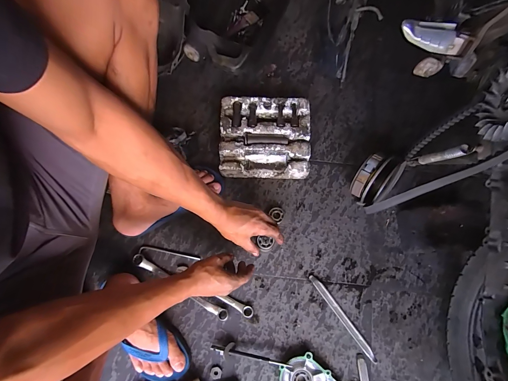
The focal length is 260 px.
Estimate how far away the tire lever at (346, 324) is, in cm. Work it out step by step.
Edge pixels: (311, 274), (376, 362)
Actual span across the view ~ 24.8 cm
Span in the image = sqrt((376 - 311)**2 + (362 - 274)**2) = 109 px
Distance = focal length * actual span / span in the image = 260 * 24.8 / 109 = 59.2 cm
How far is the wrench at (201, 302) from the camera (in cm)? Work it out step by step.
Edge pixels: (133, 257), (227, 316)
Actual span across the view ~ 25.2 cm
Span in the image = sqrt((227 - 133)**2 + (316 - 257)**2) = 111 px
Distance = focal length * actual span / span in the image = 260 * 25.2 / 111 = 59.0 cm
